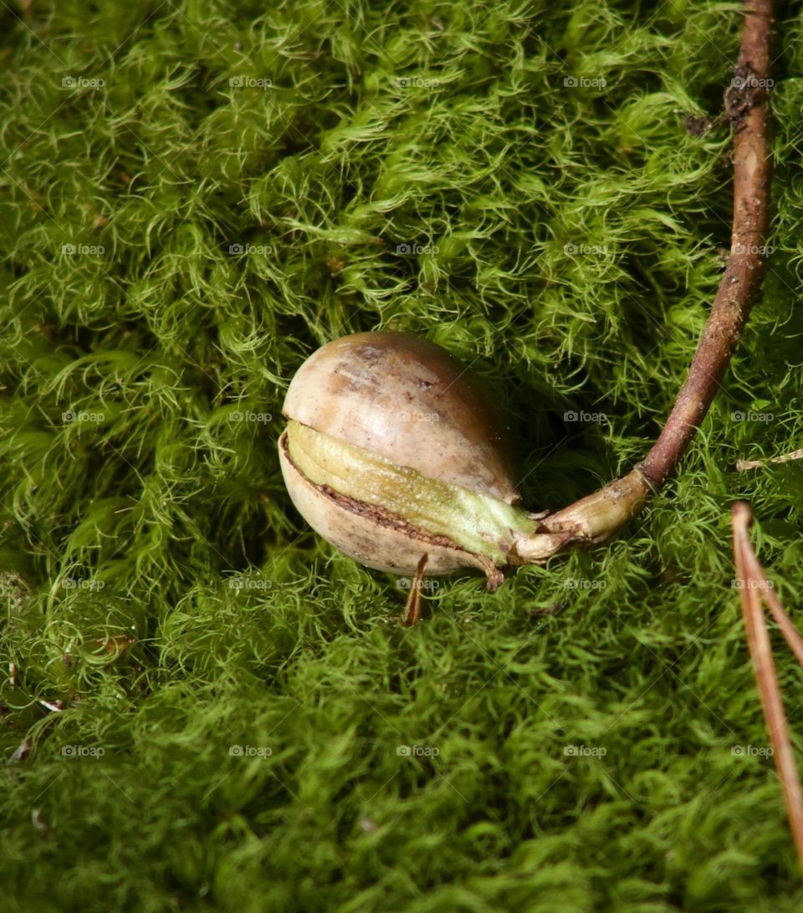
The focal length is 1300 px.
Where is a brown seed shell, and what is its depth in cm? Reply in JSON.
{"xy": [406, 409], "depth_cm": 11.4}
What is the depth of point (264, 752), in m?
0.106
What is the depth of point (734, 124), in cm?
12.4
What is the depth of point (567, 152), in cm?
12.7
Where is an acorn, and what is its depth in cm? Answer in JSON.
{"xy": [405, 463], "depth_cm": 11.4}
